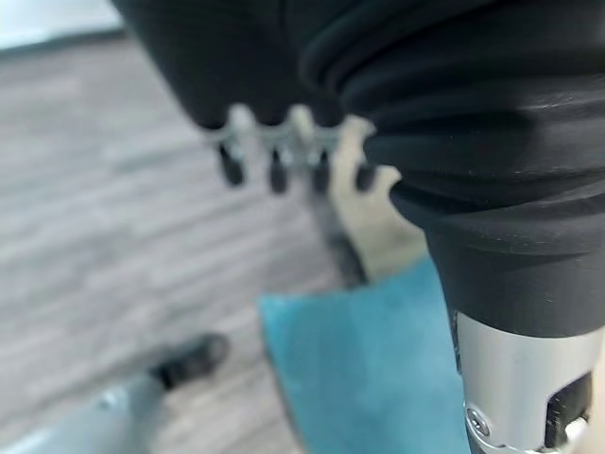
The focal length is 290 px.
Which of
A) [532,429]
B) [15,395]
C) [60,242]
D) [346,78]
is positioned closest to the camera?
[346,78]

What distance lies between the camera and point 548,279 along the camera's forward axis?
71 mm

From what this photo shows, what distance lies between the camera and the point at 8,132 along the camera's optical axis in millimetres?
603

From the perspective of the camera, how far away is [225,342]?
0.568 m

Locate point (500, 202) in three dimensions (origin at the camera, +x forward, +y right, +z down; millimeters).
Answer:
(64, 42, -9)

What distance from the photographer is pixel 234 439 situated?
52.8 centimetres

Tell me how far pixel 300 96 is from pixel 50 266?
0.647 metres

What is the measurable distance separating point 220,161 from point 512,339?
162mm

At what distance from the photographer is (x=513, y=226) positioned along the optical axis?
0.209 ft

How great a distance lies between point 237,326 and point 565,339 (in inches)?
22.11

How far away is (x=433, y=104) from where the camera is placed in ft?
0.205

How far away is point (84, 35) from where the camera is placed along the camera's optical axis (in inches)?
26.77

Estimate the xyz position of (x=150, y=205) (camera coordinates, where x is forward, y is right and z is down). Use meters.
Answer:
(0.622, -0.331, -0.080)

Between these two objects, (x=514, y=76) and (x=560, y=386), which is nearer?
(x=514, y=76)

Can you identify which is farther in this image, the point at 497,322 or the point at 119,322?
the point at 119,322

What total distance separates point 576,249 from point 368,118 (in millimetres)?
56

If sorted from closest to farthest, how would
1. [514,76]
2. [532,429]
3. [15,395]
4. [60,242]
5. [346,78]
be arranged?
1. [514,76]
2. [346,78]
3. [532,429]
4. [15,395]
5. [60,242]

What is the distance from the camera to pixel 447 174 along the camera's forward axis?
68mm

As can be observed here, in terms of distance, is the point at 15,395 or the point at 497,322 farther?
the point at 15,395

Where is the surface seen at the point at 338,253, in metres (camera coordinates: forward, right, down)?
(0.680, 0.069, 0.023)

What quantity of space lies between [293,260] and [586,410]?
1.847ft

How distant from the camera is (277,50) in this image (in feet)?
0.285
